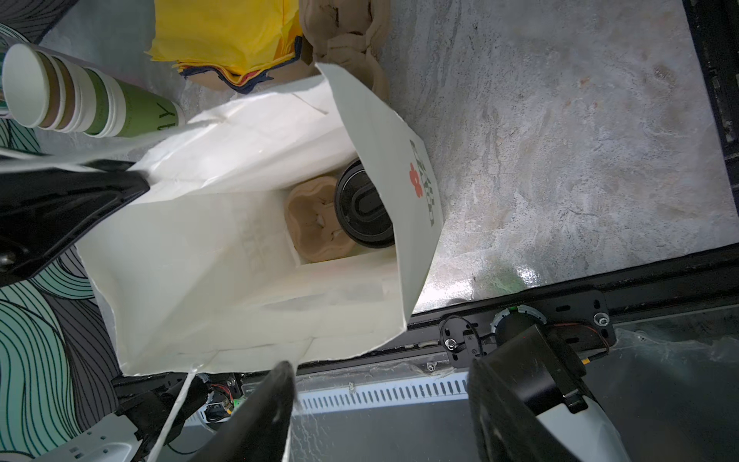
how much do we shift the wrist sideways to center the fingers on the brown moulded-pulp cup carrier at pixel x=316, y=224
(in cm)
Best guess: 9.0 cm left.

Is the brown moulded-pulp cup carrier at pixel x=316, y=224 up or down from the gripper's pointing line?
Shift down.

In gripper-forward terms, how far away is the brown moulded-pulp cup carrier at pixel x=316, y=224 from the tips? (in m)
0.279 m.

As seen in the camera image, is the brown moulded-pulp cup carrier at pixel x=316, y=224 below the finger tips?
No.

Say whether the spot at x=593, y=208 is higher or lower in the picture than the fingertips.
In the picture, the spot at x=593, y=208 appears higher than the fingertips.

